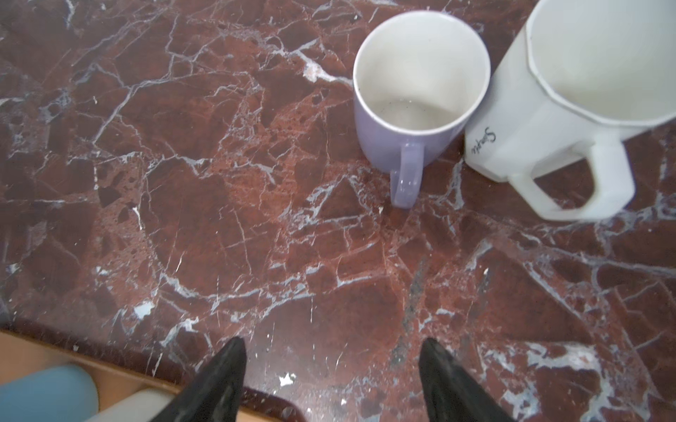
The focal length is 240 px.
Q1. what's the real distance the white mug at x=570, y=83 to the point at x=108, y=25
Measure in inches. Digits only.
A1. 20.6

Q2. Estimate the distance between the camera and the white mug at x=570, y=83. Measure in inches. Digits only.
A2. 6.8

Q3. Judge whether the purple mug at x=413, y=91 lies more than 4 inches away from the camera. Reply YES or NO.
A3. YES

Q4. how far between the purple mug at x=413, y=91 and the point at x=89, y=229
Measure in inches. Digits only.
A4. 14.5

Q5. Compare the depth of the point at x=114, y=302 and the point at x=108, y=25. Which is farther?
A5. point at x=108, y=25

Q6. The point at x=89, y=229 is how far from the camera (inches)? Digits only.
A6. 10.4

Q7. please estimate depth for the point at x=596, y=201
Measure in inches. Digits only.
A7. 4.6

